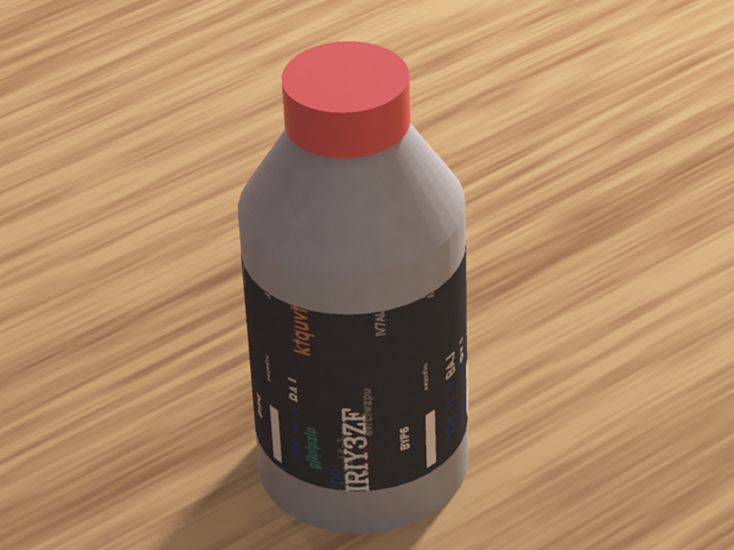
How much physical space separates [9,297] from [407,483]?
0.496 ft

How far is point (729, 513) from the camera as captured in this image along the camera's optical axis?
2.083 feet

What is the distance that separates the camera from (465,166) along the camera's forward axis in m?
0.757

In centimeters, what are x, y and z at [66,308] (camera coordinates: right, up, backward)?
(-8.6, -1.0, -71.0)

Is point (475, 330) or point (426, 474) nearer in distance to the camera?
point (426, 474)

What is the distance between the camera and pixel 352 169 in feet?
1.896

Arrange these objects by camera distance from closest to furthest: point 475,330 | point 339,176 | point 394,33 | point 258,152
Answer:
point 339,176, point 475,330, point 258,152, point 394,33

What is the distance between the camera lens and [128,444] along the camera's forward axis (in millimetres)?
663

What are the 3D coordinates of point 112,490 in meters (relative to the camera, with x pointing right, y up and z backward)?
(-0.067, -0.056, -0.649)

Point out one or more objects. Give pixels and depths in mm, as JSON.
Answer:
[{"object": "bottle", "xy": [355, 300], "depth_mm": 586}]

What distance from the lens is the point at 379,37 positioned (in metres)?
0.816

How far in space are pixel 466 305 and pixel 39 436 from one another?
0.420 feet

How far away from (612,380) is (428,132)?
12.9 centimetres

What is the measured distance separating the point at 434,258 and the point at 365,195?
24 mm

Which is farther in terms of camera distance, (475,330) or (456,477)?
(475,330)

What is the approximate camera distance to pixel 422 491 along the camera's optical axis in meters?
0.631

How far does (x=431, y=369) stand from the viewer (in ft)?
1.996

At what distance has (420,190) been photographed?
1.922 ft
